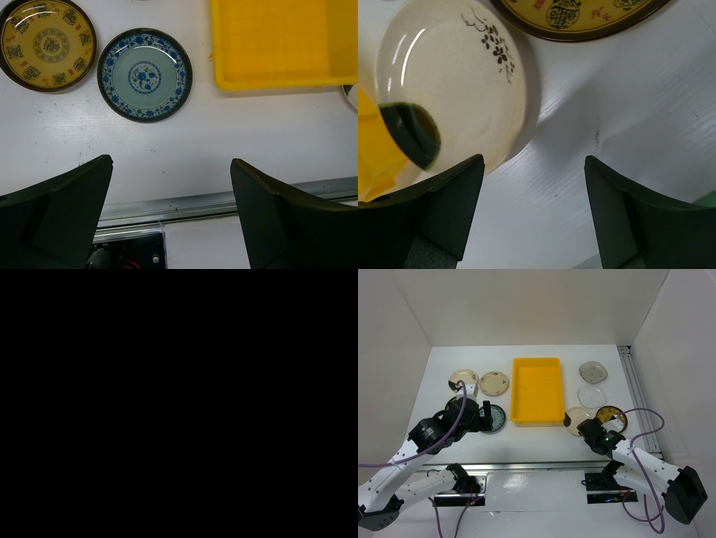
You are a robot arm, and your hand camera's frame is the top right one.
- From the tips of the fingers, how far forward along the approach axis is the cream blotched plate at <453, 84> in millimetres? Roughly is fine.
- Depth-wise, along the approach, the cream blotched plate at <453, 84> lies in front of the fingers by 75 mm.
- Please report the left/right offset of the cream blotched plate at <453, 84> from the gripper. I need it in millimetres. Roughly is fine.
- Measured sideways from the fingers, the position of the cream blotched plate at <453, 84> is 73 mm left.
